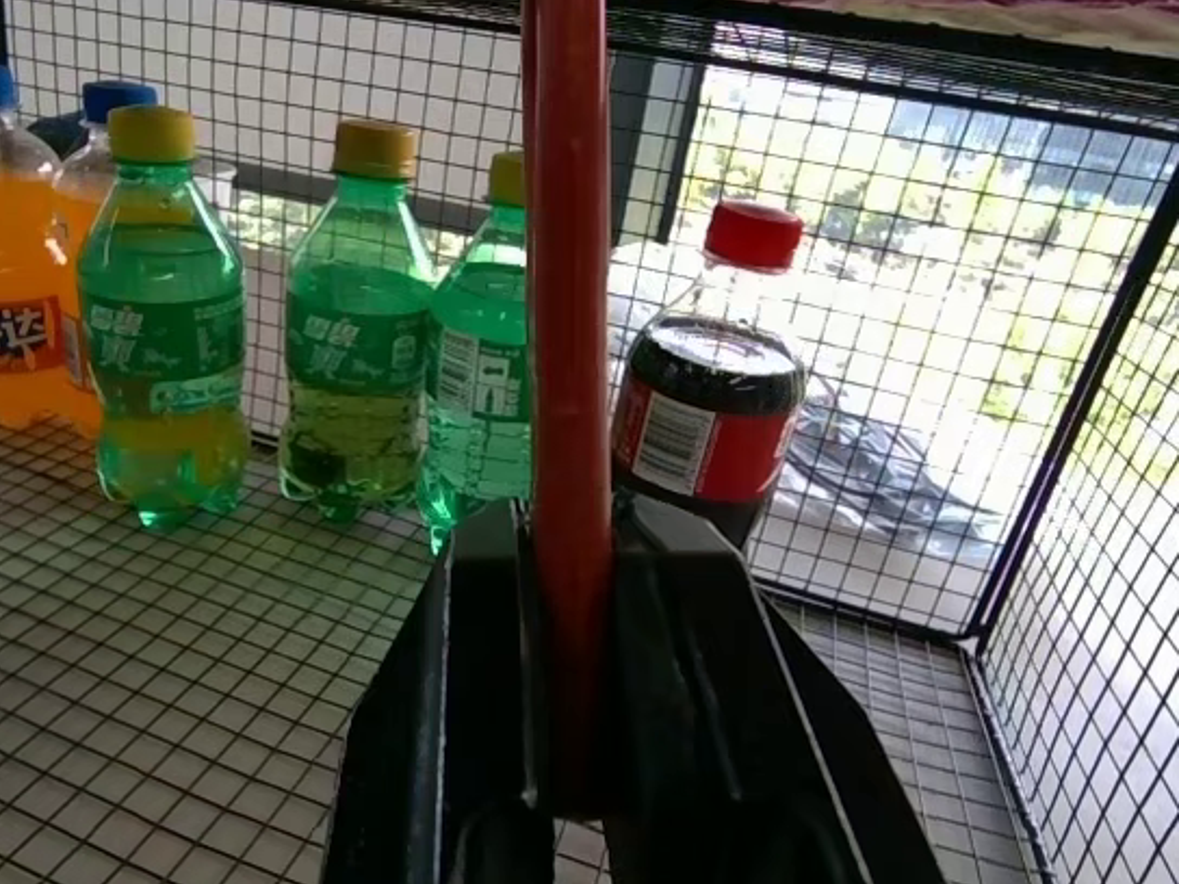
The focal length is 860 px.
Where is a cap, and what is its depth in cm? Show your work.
Position in the image: (371, 148)
Endpoints: (334, 150), (415, 150)
Size in the image = 415 − 334 = 81 px
Physical size ≈ 2.9 cm
Depth = focal length × physical size ÷ size in the image = 860 × 2.9 ÷ 81 = 30.8 cm
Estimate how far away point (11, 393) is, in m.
0.38
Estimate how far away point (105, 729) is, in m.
0.25
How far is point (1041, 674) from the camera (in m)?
0.29
